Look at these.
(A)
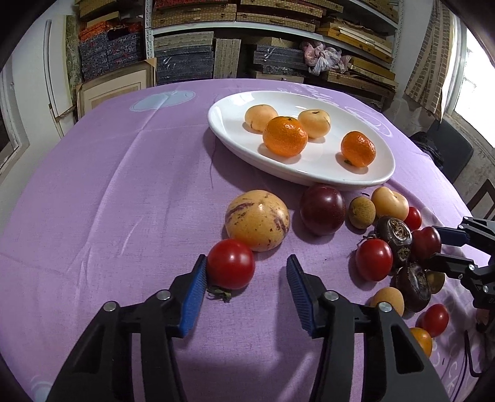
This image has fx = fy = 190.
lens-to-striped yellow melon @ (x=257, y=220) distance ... 0.120 metres.
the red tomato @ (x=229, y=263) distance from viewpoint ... 0.104 metres.
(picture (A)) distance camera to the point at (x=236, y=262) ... 0.105 metres.
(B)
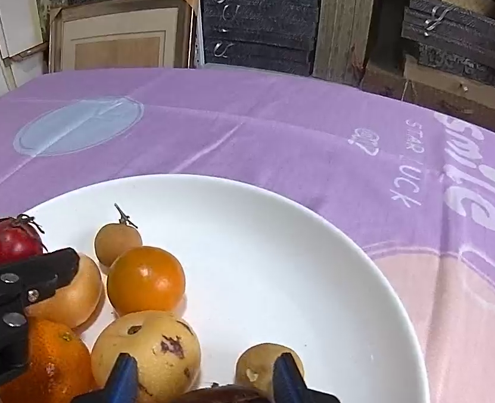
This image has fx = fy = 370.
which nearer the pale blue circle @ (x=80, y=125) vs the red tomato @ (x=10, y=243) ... The red tomato.
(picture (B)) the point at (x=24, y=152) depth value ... 0.353 metres.
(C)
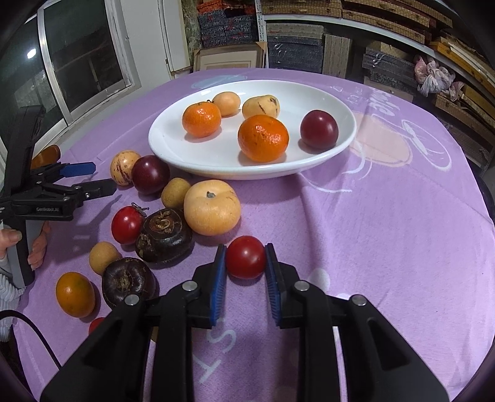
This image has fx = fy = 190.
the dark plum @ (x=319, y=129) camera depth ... 0.164 metres.
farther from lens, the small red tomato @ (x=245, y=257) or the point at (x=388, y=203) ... The point at (x=388, y=203).
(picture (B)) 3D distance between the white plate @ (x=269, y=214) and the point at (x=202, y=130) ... 0.186 metres.
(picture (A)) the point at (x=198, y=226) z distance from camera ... 0.150 metres.
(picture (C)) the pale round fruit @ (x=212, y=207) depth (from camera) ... 0.126 metres.
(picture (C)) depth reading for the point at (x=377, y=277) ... 0.108 metres.
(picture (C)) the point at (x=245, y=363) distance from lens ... 0.084 metres.
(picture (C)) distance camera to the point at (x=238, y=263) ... 0.107 metres.
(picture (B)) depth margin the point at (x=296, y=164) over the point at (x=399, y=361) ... 0.182 metres.
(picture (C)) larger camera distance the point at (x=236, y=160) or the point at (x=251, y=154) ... The point at (x=236, y=160).
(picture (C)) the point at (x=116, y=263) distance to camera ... 0.110 metres.
